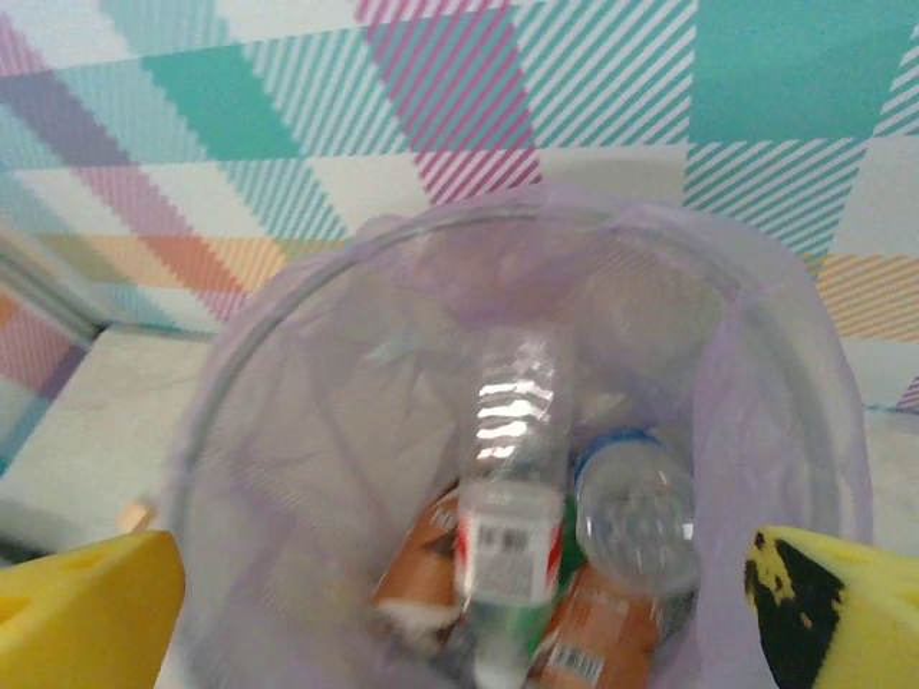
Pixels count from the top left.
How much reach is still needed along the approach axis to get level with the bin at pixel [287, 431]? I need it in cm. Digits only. 17.5
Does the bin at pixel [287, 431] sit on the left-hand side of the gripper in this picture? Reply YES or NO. YES.
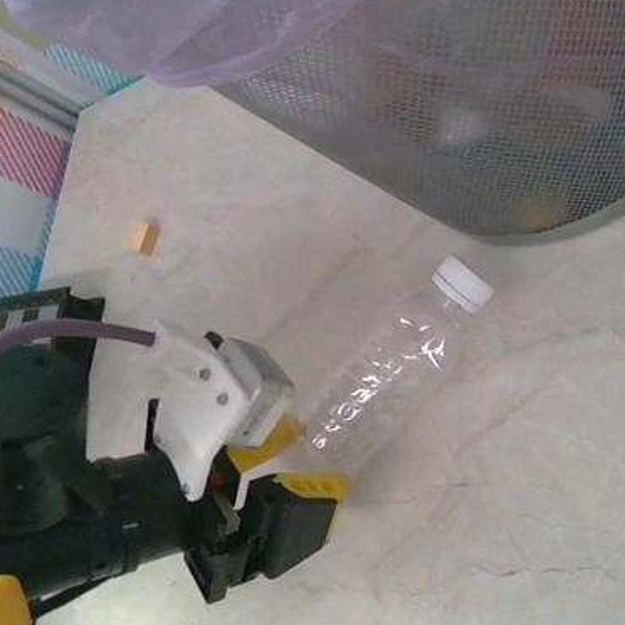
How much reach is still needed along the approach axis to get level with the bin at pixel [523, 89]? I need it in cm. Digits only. 20.3
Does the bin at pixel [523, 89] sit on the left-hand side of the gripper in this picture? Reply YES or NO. NO.
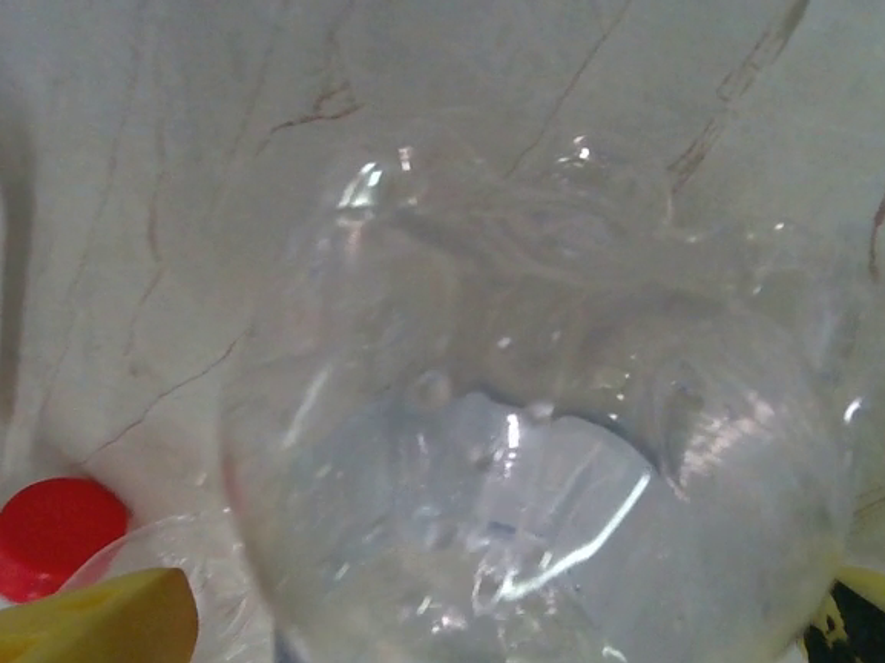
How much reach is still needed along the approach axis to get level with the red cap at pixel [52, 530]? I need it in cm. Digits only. 5.2
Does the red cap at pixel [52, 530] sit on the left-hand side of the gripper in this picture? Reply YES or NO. YES.
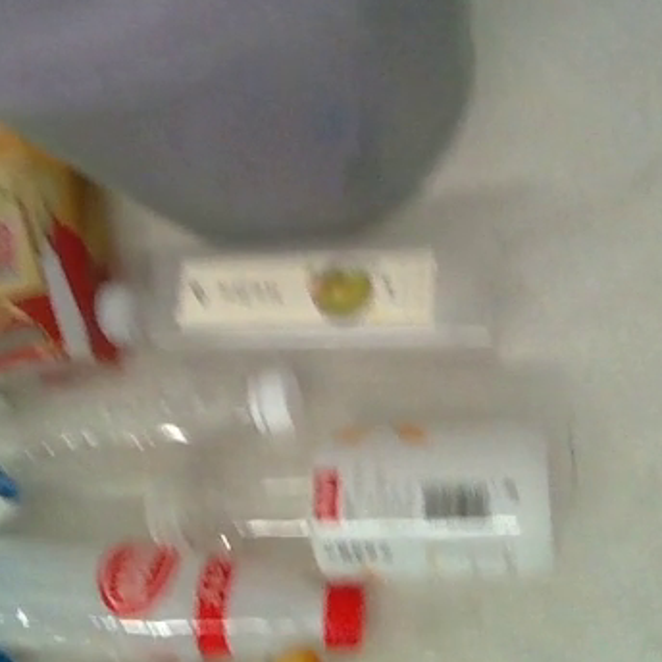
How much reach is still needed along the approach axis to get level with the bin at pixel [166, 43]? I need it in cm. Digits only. 12.5
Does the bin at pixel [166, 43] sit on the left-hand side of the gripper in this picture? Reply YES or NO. YES.
